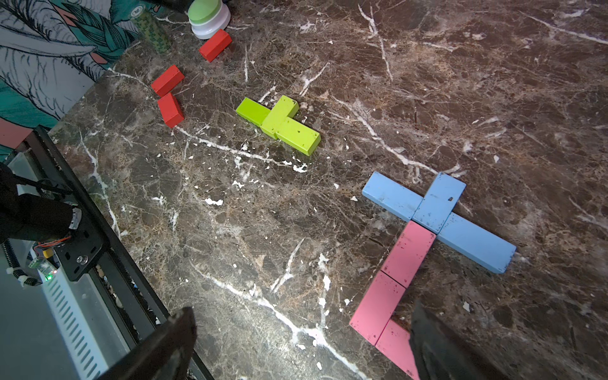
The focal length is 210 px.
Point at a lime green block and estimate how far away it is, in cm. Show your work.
Pixel: (294, 133)
Edge pixels: (292, 146), (304, 125)
Size in the image = sqrt((304 - 292)^2 + (146 - 125)^2) = 24 px
True size ≈ 3.3 cm
Distance = focal length * true size / size in the image = 210 * 3.3 / 24 = 28.9 cm
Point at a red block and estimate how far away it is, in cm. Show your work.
Pixel: (216, 44)
Edge pixels: (203, 56), (227, 33)
Size in the image = sqrt((227 - 203)^2 + (56 - 33)^2) = 33 px
True size ≈ 6.3 cm
Distance = focal length * true size / size in the image = 210 * 6.3 / 33 = 40.1 cm
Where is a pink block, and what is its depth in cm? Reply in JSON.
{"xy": [385, 292], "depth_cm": 21.7}
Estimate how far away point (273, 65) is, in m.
0.38
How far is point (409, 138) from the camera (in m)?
0.28
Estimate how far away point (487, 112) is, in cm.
26.3
